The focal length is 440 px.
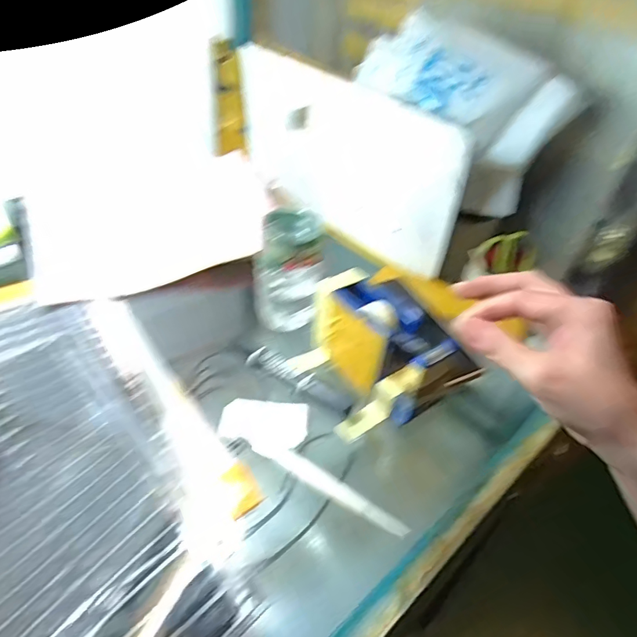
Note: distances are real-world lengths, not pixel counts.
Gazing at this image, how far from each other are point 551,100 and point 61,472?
55.8 centimetres

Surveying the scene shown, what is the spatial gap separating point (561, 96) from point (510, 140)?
0.061 meters

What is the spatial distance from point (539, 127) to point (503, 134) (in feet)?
0.128

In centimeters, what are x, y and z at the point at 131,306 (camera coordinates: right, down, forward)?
(-20.9, -1.3, 49.2)

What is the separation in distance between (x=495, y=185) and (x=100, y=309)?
18.48 inches

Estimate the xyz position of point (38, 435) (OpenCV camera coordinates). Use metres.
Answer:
(-0.222, 0.093, 0.348)

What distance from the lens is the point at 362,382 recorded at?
0.422 metres

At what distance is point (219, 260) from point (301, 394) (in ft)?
0.783

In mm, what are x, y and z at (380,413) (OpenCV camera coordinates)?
(56, 86, 396)

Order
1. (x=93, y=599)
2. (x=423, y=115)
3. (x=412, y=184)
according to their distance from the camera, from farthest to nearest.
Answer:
(x=412, y=184) > (x=423, y=115) > (x=93, y=599)

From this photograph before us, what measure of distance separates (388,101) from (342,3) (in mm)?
325

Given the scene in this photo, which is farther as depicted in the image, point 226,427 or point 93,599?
point 226,427

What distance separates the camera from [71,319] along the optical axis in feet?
1.523

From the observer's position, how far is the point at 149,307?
1.616 feet

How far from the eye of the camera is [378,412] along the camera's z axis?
0.396 meters

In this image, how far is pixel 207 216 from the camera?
61.5 cm

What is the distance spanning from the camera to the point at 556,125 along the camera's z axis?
45.4cm

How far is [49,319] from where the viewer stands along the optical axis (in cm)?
46.1

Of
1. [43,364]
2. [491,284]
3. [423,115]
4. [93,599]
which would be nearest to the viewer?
[93,599]

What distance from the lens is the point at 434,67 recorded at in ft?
1.617

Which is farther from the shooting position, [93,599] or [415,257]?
[415,257]

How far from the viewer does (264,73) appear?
2.076 feet
